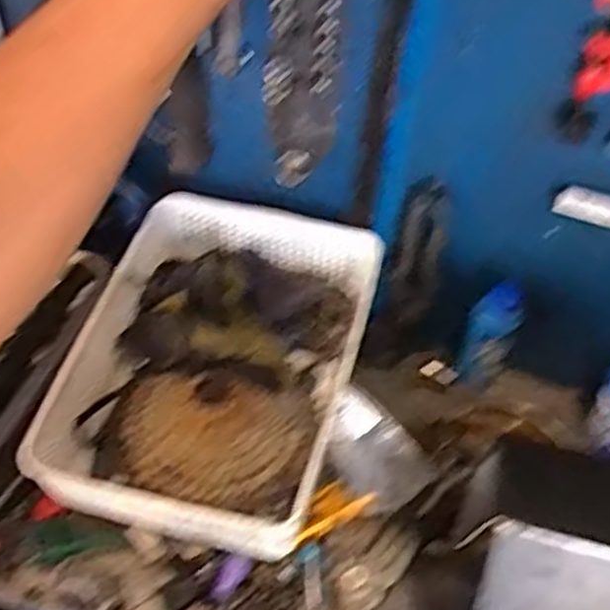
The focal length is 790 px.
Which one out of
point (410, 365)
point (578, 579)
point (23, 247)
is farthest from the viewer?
point (410, 365)

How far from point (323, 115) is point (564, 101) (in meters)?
0.221

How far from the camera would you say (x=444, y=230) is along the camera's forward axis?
807 millimetres

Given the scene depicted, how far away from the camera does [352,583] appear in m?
0.632

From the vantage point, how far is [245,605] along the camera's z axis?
2.247ft

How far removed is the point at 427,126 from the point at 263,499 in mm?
375

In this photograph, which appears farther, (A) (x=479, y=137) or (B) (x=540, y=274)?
(B) (x=540, y=274)

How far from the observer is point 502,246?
808mm

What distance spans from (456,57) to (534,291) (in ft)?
0.891

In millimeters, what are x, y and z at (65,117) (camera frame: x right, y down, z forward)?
(-89, -69, 287)

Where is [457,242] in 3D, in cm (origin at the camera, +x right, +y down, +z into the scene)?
(15.8, -6.4, 81.5)

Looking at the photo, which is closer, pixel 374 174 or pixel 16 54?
pixel 16 54

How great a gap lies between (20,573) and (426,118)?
21.89 inches

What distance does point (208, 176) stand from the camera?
830 mm

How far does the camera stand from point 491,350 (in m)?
0.852

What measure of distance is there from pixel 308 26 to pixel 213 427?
0.374 meters

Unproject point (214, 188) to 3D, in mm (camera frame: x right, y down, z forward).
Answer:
(-96, -123, 829)

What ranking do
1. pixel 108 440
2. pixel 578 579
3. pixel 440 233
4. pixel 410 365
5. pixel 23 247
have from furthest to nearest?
1. pixel 410 365
2. pixel 440 233
3. pixel 108 440
4. pixel 578 579
5. pixel 23 247

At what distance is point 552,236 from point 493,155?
0.351 feet

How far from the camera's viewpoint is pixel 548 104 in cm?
70.8

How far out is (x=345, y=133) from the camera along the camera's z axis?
76.4 cm

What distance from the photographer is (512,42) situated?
680mm

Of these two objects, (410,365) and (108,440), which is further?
(410,365)
